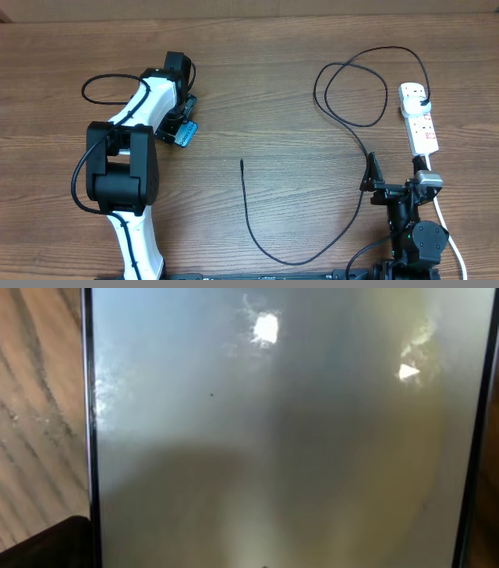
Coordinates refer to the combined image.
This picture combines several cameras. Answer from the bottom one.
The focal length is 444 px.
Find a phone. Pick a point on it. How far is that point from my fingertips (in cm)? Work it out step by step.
Where the fingertips would meet: at (310, 543), depth: about 9.5 cm
Phone: at (289, 386), depth: about 8.7 cm
Forward = object depth - fingertip depth = 8.7 - 9.5 = -0.8 cm
Right of the fingertips: about -0.4 cm
Down from the fingertips: about -3.4 cm
Total distance = sqrt(forward^2 + right^2 + down^2) = sqrt((-0.8)^2 + (-0.4)^2 + (-3.4)^2) = 3.5 cm
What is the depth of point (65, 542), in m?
0.085
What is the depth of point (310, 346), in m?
0.085
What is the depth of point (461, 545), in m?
0.097
